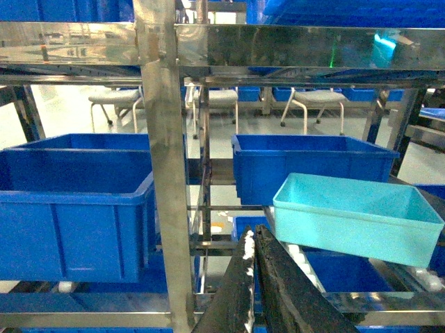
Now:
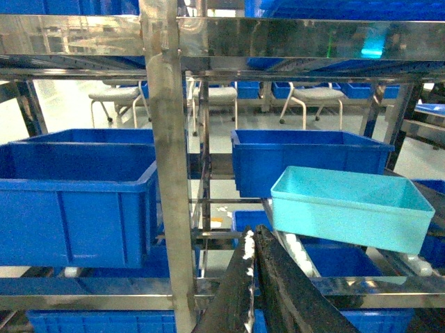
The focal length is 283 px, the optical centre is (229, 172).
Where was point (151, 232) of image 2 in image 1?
[149, 245]
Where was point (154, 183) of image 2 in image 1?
[152, 192]
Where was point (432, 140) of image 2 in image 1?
[436, 146]
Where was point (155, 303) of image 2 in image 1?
[153, 320]
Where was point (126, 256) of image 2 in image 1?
[123, 270]
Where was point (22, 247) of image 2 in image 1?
[14, 261]
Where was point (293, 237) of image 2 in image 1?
[295, 248]
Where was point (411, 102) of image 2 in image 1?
[416, 107]
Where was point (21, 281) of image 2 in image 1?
[11, 297]
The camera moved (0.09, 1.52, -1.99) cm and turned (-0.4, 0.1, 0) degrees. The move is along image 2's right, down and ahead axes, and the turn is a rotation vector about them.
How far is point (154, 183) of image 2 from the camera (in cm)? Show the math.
Same point in image 1: (152, 192)
Lens distortion: small
With the camera's turn undone = (152, 192) rotated by (0.4, -0.1, 0) degrees = (152, 190)
Shift in y = 190 - 183 = 7 px, too small to triangulate
Depth by eye ~ 55.8 cm
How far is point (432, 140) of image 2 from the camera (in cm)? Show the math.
Same point in image 1: (436, 146)
Lens distortion: small
With the camera's turn undone = (436, 146) rotated by (0.4, -0.1, 0) degrees = (435, 144)
Shift in y = 144 - 140 = 4 px, too small to triangulate
Depth by eye ~ 93.2 cm
